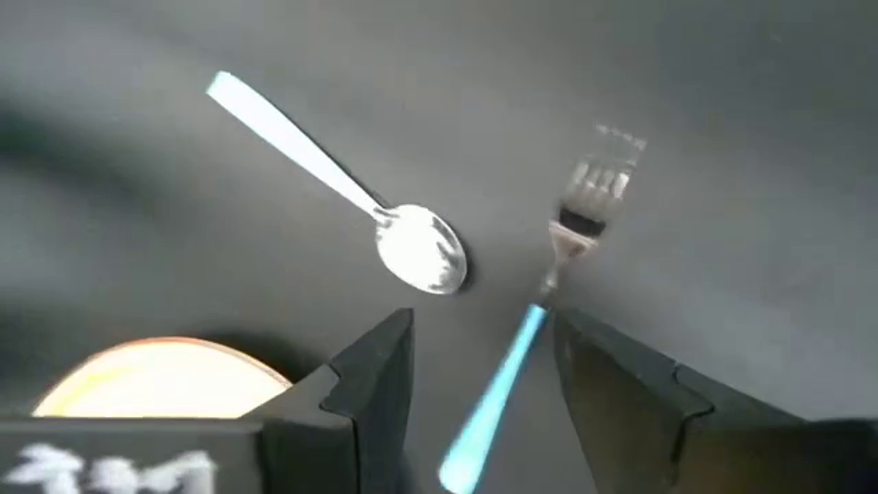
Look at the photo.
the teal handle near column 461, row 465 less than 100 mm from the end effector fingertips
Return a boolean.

false

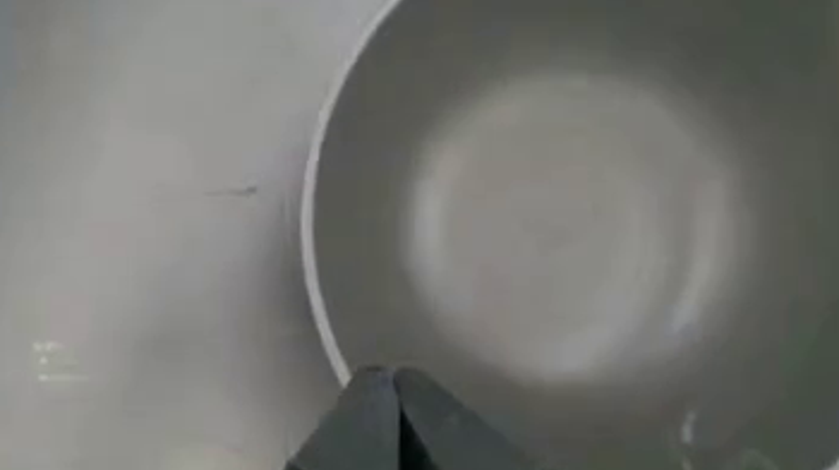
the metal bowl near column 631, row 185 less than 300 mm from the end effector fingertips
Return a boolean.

true

